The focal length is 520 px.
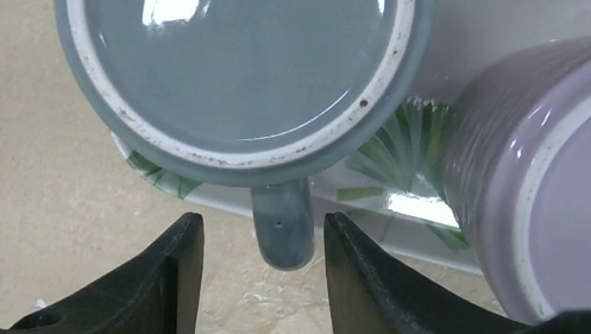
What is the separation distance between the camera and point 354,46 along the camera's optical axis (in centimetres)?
13.4

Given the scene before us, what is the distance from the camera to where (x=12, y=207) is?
0.787 ft

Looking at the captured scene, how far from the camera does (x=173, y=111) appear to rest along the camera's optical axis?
0.455 feet

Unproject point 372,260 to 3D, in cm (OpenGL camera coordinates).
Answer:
(1.5, -1.9, -10.5)

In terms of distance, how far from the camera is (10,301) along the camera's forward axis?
0.25m

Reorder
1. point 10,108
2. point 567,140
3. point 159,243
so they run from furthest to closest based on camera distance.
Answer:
point 10,108, point 567,140, point 159,243

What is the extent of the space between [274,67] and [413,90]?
99 mm

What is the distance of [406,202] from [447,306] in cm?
15.0

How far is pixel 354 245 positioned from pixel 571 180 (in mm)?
66

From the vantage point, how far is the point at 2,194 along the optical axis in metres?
0.24

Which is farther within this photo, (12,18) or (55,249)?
(55,249)

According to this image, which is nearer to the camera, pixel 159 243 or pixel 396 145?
pixel 159 243

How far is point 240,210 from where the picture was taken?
0.23m

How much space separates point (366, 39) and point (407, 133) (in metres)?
0.10

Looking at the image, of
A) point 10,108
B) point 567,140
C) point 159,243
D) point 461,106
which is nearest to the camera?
point 159,243

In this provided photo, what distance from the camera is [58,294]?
24.9 cm

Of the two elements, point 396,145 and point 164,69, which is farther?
point 396,145

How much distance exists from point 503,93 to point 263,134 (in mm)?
81

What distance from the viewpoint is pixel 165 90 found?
5.44 inches

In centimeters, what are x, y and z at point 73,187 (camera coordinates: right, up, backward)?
(-10.5, -0.9, -23.7)

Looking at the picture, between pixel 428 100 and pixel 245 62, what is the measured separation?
0.11 meters

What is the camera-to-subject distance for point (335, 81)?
13.6 centimetres

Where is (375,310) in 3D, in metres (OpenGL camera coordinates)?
(0.012, -0.022, -0.080)
